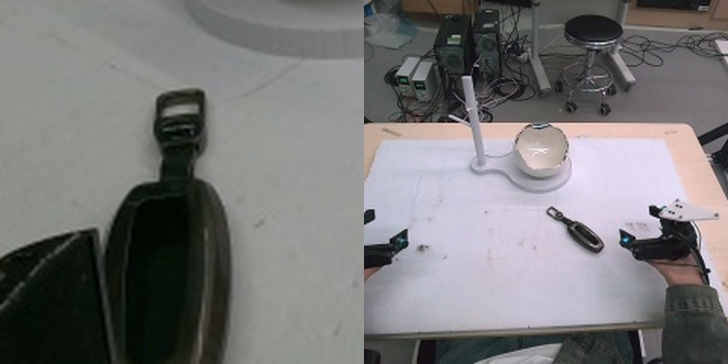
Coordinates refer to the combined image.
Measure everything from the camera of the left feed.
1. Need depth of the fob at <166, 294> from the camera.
18.5 centimetres
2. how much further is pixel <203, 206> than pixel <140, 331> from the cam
3.0 centimetres
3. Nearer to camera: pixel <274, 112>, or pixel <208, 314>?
pixel <208, 314>
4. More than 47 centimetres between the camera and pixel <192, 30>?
no
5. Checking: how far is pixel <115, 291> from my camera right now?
18.8 centimetres
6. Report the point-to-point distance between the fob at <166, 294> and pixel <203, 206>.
3.5 centimetres
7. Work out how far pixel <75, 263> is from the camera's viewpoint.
8.9 centimetres
